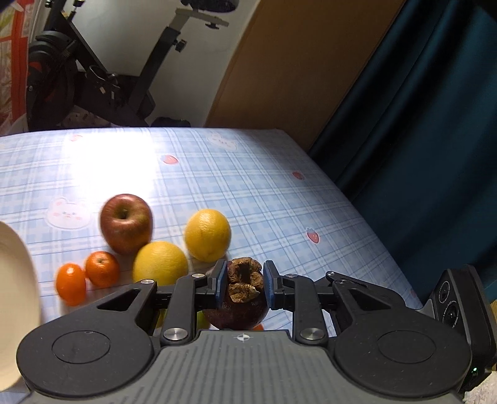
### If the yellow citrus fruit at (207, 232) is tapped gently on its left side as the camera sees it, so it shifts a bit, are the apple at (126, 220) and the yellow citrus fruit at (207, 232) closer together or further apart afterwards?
Further apart.

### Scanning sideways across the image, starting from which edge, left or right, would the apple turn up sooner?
Left.

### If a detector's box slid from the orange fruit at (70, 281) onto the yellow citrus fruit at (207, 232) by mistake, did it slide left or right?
Right.

